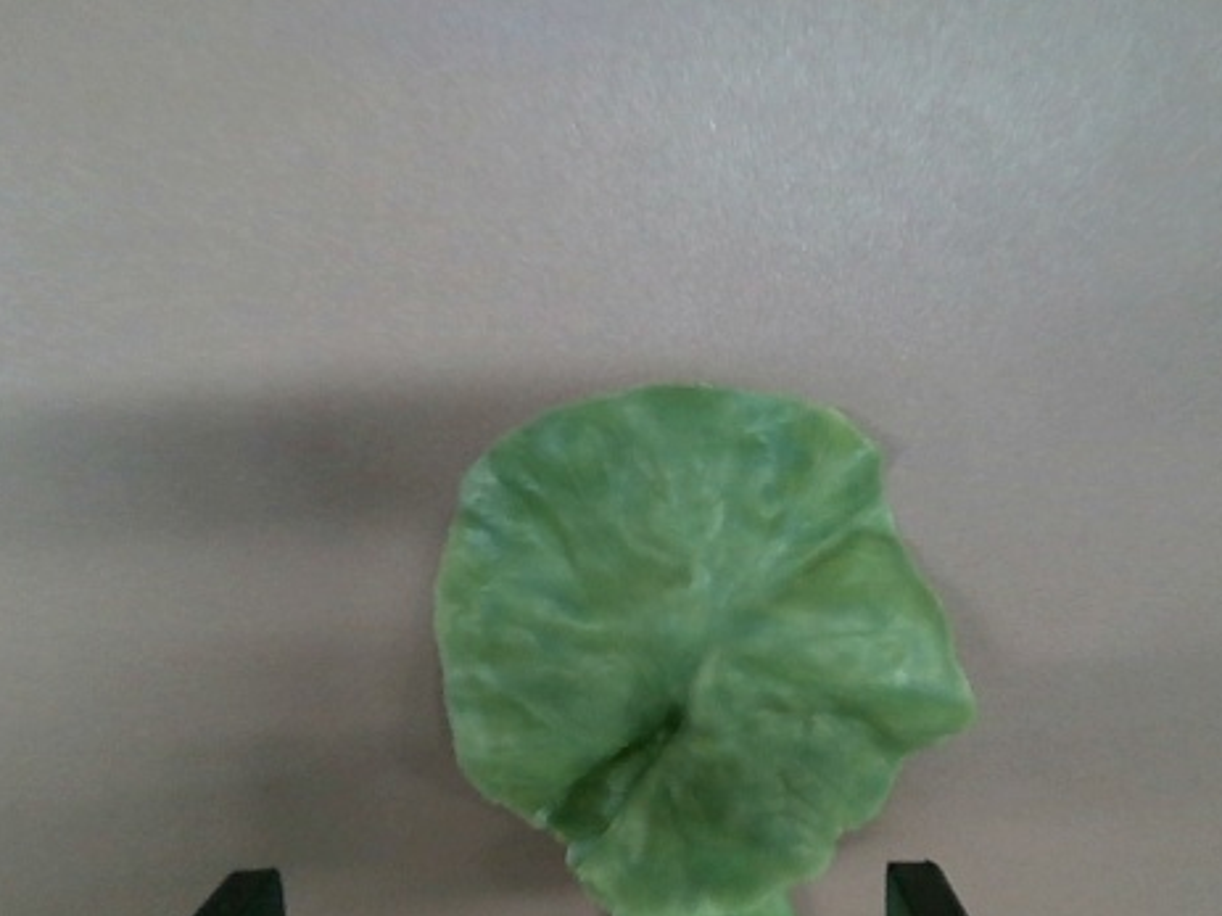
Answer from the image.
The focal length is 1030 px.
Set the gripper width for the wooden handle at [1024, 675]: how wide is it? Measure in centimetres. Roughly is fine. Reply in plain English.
There isn't a wooden handle in this view.
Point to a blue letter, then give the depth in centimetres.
I can't find the blue letter in this picture.
Find the lettuce. Give the pixel, then the depth in centimetres.
[687, 663], 21 cm
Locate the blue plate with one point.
No blue plate in view, so I can't say.
